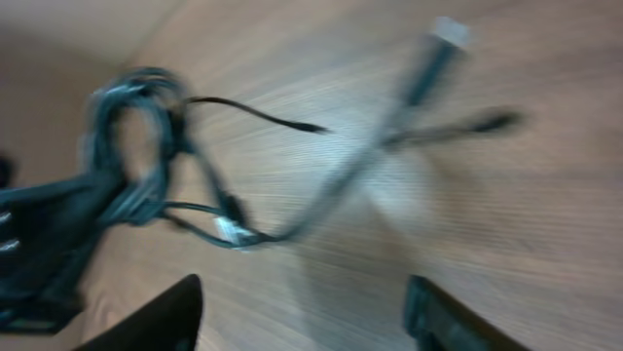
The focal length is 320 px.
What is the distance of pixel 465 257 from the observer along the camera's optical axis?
0.18 metres

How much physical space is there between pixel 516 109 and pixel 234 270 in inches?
11.81

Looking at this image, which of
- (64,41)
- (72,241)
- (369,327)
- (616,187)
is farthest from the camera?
(64,41)

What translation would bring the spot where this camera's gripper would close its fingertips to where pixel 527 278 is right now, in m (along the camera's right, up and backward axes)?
(0.114, -0.019, -0.067)

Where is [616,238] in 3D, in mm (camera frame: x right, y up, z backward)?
(139, -29, -141)

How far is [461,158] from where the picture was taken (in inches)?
7.59

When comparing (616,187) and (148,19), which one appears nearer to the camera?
(616,187)

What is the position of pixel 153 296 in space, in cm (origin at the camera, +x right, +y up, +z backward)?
(-24.8, -19.5, -50.1)

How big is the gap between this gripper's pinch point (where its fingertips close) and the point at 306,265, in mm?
183

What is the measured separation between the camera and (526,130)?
171mm

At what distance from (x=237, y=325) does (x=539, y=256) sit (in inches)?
11.24

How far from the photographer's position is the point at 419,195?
20.9cm

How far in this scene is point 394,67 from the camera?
0.772 ft

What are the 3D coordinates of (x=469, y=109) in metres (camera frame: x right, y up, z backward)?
(0.099, 0.040, -0.193)

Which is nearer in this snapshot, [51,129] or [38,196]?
[38,196]

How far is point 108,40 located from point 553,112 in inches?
33.89

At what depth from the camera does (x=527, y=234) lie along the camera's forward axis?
16.4cm

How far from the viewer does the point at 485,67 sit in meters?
0.19

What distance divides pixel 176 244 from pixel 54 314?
279 millimetres

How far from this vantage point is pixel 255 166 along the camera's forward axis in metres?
0.34

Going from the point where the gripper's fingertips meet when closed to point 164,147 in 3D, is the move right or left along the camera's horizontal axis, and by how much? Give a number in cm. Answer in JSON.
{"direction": "left", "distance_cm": 8.1}

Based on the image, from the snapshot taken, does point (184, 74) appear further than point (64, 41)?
No

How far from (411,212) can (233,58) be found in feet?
1.03

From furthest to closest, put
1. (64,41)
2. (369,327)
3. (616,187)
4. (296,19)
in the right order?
1. (64,41)
2. (296,19)
3. (369,327)
4. (616,187)

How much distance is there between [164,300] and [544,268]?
0.17m

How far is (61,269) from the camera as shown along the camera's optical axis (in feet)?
0.58

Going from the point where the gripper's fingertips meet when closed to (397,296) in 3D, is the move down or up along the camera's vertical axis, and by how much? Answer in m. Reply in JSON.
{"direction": "down", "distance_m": 0.047}
